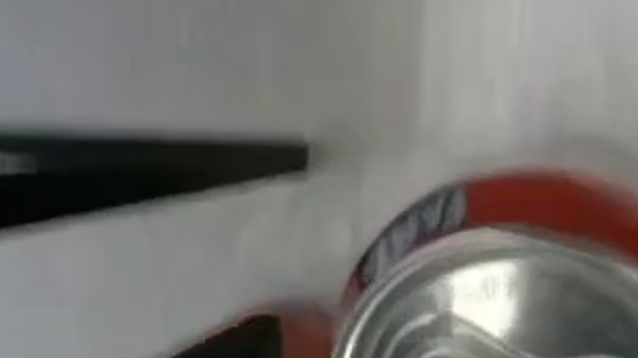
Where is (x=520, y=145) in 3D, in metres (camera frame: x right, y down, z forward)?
(0.061, -0.010, 0.198)

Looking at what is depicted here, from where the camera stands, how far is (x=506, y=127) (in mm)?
199

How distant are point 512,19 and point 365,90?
0.166 feet

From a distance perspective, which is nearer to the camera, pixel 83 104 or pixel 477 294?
pixel 477 294

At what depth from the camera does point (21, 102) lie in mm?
266

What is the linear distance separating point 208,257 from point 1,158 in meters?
0.090

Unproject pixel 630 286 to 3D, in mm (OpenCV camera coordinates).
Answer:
(41, 14, 83)

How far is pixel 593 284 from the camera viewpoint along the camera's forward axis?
84 millimetres

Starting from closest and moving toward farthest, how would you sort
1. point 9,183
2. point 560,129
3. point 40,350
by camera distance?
point 9,183 → point 560,129 → point 40,350

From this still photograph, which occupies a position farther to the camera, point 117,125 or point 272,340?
point 117,125

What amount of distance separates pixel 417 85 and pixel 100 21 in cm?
11.4

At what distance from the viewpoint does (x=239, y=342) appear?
9.5cm

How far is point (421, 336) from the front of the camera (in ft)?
0.307

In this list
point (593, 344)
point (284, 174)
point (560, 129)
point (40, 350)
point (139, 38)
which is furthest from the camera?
point (40, 350)

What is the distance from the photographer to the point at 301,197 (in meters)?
0.228

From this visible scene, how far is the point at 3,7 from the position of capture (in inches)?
10.41

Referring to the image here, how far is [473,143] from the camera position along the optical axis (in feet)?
0.669

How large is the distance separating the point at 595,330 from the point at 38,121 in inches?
9.02

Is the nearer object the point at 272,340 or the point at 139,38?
the point at 272,340

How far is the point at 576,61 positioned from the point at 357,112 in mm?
70

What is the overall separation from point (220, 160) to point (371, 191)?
0.057m

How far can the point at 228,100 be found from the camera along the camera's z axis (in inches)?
9.23

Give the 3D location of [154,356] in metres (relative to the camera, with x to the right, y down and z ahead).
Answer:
(-0.059, 0.066, 0.257)
